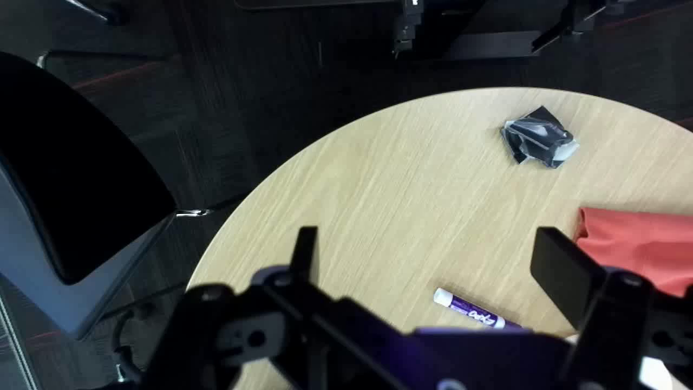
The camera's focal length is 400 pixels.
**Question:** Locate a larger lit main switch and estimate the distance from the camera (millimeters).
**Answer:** I don't see any larger lit main switch in this image.

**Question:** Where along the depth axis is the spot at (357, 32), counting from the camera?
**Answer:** I'd say 1241 mm.

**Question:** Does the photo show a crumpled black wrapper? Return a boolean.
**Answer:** True

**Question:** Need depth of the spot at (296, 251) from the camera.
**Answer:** It's about 134 mm away.

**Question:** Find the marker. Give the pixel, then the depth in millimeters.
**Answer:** (470, 311), 506 mm

